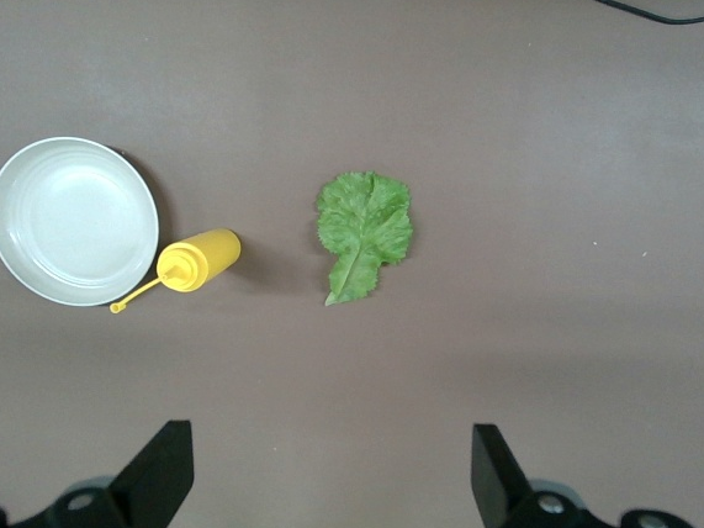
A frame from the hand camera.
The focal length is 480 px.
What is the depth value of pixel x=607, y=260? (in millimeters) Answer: Around 578 mm.
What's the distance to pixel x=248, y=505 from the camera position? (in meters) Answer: That's 0.652 m.
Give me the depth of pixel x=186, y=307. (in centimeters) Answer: 60.5 cm.
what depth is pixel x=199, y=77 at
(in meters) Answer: I'd say 0.555 m.
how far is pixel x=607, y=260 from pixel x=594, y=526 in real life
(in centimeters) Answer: Roughly 54.7 cm in a straight line.
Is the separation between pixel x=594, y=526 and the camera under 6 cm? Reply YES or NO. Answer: NO
